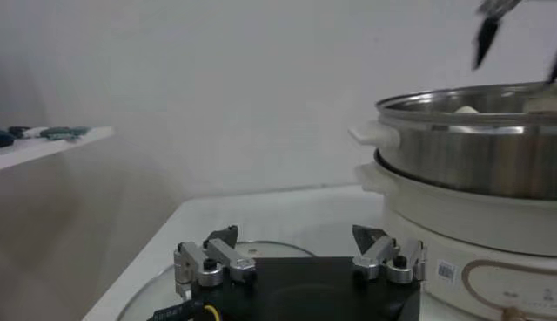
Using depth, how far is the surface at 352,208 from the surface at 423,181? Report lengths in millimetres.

295 millimeters.

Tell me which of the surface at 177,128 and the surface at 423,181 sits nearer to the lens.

The surface at 423,181.

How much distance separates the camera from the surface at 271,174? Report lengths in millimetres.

698 millimeters.

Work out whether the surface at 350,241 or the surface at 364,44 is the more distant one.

The surface at 364,44.

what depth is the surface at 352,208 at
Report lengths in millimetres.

579 millimeters.

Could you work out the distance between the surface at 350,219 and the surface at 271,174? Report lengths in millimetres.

235 millimeters.

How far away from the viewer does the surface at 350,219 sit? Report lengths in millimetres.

537 millimeters.

